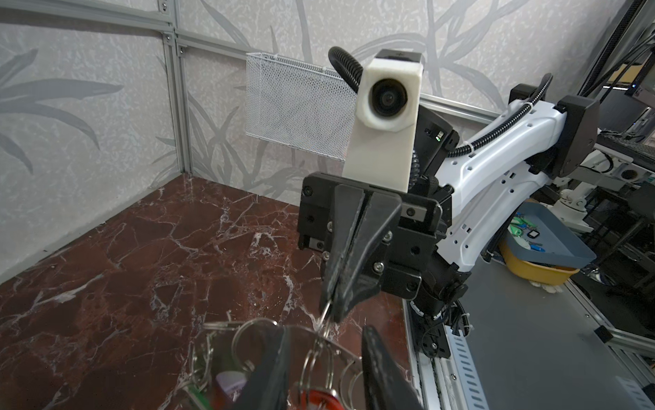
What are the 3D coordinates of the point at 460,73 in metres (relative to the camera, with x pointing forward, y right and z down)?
(0.587, 0.333, -0.307)

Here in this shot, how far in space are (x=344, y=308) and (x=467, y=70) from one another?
68.7 cm

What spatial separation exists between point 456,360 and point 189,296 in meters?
0.522

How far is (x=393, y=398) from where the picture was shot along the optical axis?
6.0cm

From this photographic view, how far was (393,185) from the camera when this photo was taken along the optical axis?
0.581 ft

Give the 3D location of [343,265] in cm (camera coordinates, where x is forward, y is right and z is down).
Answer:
(11.2, 0.7, 2.7)

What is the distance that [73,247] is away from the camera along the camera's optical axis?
46.5cm

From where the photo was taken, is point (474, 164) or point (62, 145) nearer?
point (474, 164)

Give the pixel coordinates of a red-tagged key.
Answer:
[321, 399]

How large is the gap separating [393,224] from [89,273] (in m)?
0.572

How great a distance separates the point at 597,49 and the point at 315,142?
67.5 cm

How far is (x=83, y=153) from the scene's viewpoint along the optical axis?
50.7cm

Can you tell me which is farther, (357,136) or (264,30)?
(264,30)

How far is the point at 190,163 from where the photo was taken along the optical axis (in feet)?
2.653

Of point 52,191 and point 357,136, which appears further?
point 52,191

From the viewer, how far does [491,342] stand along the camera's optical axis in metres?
0.500

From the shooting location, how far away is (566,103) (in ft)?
0.949

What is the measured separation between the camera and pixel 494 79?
0.581 m
